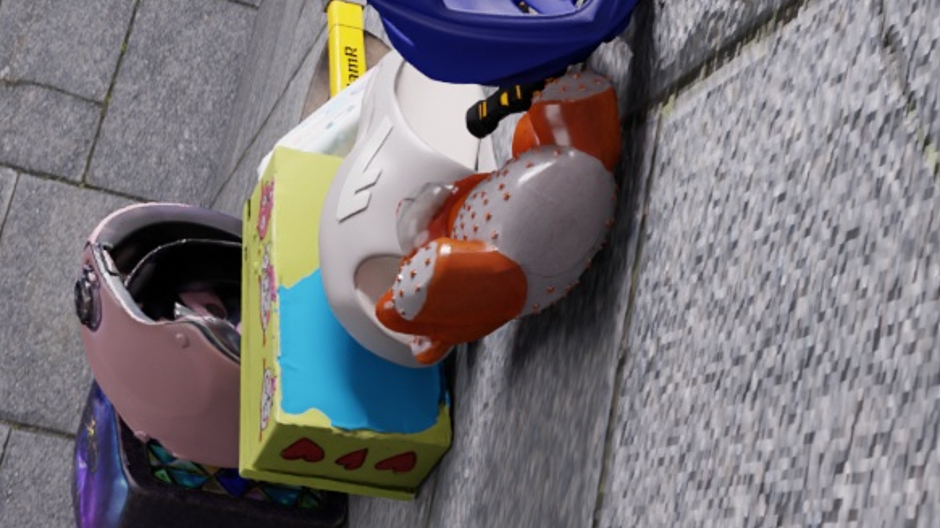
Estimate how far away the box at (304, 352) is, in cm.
98.3
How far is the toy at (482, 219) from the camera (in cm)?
78.4
